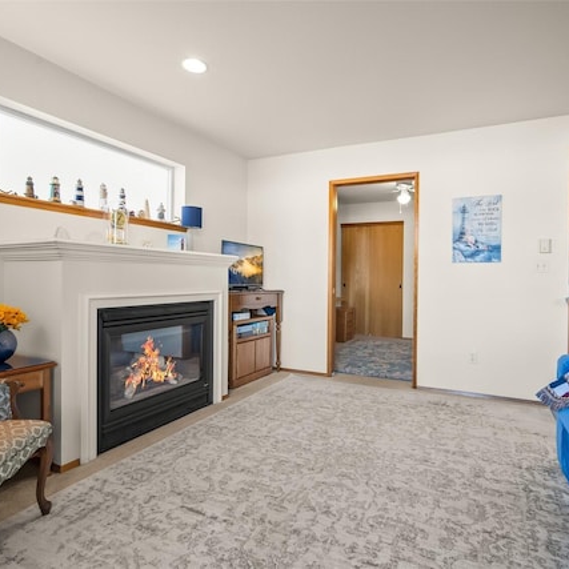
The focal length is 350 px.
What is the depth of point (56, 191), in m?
2.494
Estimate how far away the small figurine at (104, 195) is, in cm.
277.7
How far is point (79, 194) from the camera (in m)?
2.645
